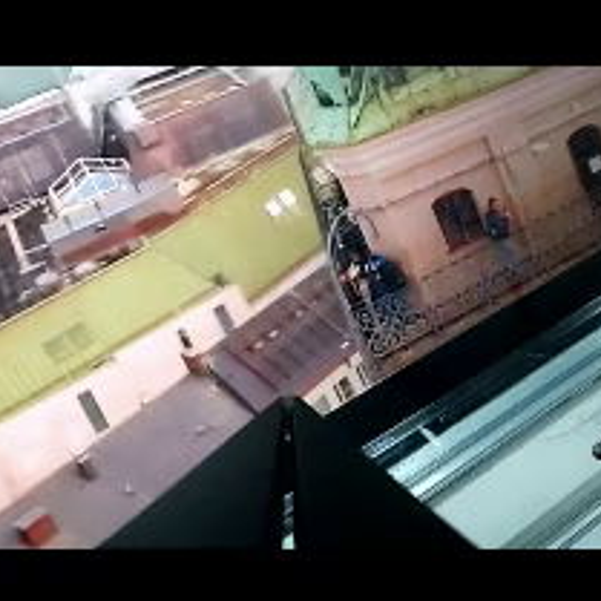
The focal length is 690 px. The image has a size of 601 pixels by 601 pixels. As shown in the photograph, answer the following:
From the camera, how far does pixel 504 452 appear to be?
22.87 inches

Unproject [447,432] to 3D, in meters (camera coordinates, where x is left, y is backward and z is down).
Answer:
(-0.118, -0.560, 0.107)

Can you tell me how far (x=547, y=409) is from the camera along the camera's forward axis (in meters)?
0.617

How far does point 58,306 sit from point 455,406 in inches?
12.77

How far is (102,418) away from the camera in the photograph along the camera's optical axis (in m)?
0.428

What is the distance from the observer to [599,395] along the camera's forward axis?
2.052 ft

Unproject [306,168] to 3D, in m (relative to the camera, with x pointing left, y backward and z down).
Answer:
(-0.004, -0.488, -0.093)

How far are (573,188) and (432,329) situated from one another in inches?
7.15

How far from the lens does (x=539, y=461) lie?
587 millimetres

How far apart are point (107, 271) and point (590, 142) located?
0.416 m

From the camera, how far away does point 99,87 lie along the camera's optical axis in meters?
0.435

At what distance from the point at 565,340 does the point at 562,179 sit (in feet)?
0.463

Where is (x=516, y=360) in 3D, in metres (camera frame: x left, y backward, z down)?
(-0.184, -0.598, 0.052)

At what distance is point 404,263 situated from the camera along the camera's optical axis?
1.693ft

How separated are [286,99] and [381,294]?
154mm

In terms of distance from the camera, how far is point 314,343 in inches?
19.15

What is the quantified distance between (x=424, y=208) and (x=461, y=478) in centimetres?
21.1

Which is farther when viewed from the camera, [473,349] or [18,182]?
[473,349]

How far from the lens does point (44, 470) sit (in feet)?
1.356
